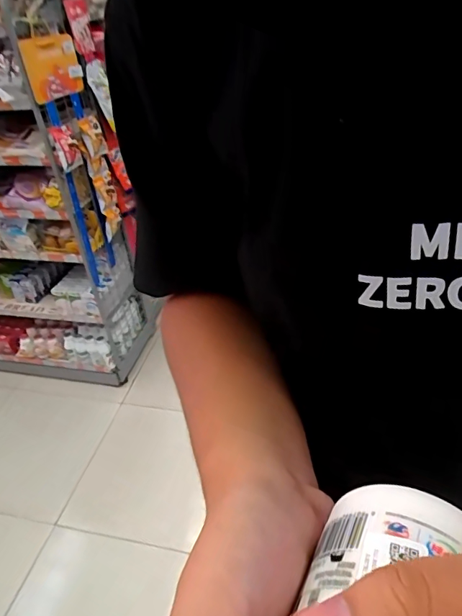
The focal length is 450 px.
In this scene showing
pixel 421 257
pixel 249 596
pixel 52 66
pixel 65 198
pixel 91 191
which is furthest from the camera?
pixel 91 191

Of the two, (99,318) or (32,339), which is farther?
(32,339)

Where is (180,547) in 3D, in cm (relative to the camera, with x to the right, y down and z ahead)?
(-18.1, 86.9, 161.6)

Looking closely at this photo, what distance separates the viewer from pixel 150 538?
1.578m

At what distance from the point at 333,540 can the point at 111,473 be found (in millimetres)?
1592

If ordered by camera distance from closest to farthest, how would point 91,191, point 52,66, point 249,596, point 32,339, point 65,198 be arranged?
point 249,596, point 52,66, point 65,198, point 91,191, point 32,339

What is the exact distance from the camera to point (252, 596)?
13.8 cm

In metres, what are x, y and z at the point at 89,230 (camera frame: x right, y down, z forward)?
(-0.469, -0.256, 1.479)

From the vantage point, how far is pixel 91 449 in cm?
159.2

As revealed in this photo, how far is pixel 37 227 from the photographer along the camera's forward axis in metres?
1.482

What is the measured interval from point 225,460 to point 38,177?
136.9 centimetres

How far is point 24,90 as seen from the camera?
111.4 centimetres

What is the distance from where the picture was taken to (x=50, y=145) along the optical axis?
3.962 feet

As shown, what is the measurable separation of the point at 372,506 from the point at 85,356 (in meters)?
1.740

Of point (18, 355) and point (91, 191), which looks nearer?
point (91, 191)

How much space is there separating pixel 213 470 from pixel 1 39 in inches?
49.78

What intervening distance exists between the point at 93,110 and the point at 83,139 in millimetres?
120

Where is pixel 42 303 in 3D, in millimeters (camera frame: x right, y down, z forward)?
(-703, -17, 1667)

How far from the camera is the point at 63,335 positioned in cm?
178.2

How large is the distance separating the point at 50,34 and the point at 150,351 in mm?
1198

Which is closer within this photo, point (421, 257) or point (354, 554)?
point (354, 554)

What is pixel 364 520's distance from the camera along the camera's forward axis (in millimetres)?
159

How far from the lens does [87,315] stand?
1653 millimetres
